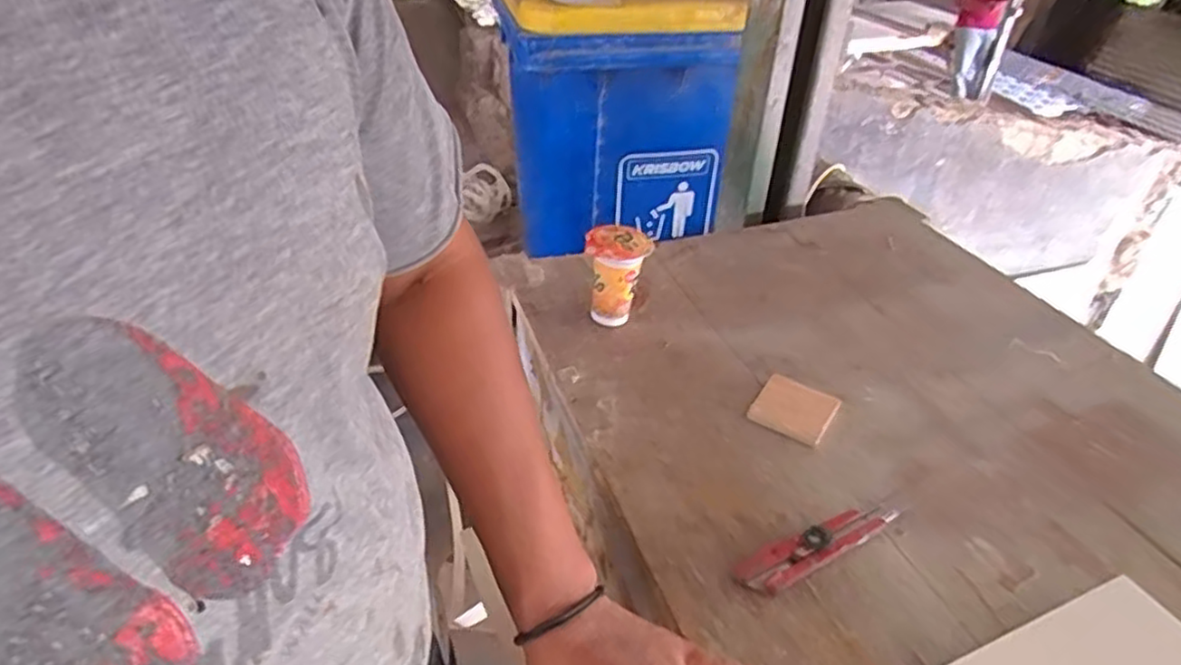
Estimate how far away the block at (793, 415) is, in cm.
67.5
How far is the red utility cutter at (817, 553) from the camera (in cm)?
55.0
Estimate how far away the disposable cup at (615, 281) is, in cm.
76.7
